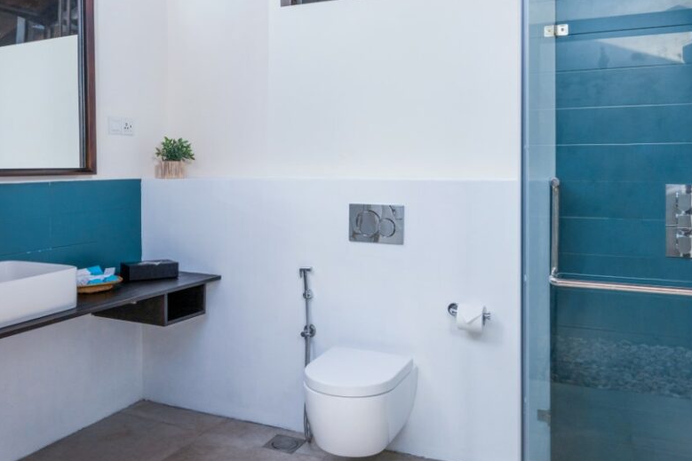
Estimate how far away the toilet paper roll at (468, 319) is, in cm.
254.5
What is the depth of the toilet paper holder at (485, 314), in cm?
263.5
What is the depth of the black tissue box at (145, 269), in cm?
304.1
